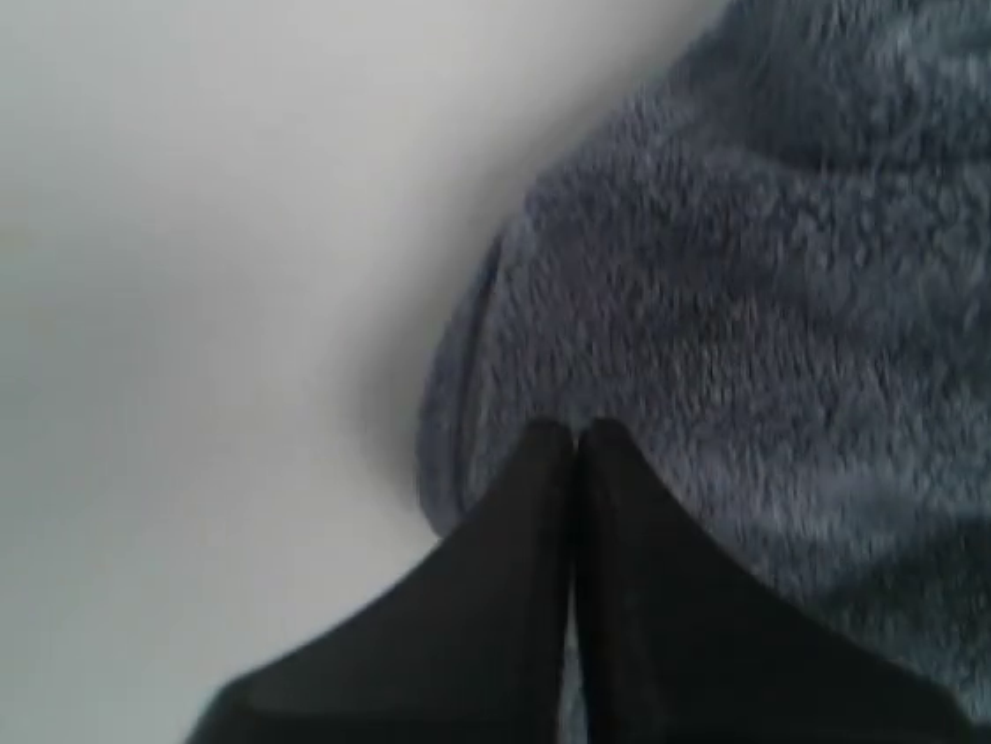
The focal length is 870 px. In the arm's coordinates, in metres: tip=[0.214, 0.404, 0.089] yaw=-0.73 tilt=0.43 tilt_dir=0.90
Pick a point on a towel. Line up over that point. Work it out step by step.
Towel: pixel (827, 249)
Going straight down, the gripper lands at: (571, 451)
Gap right in the image ~ 0.041 m
Gap up in the image ~ 0.042 m
Image right, in the arm's axes = (cos(yaw), sin(yaw)) = (cos(-0.73), sin(-0.73)) = (0.745, -0.667)
Image up, in the arm's axes = (-sin(yaw), cos(yaw)) = (0.667, 0.745)
Move = gap right * image right + gap up * image up = 0.041 * (0.745, -0.667) + 0.042 * (0.667, 0.745) = (0.059, 0.004) m
Target = tip + move = (0.214, 0.404) + (0.059, 0.004) = (0.273, 0.408) m
Distance to move = sqrt(0.059**2 + 0.004**2) = 0.059 m
Lined up before moving (within 0.02 m)? 0.059 >= 0.02, so no
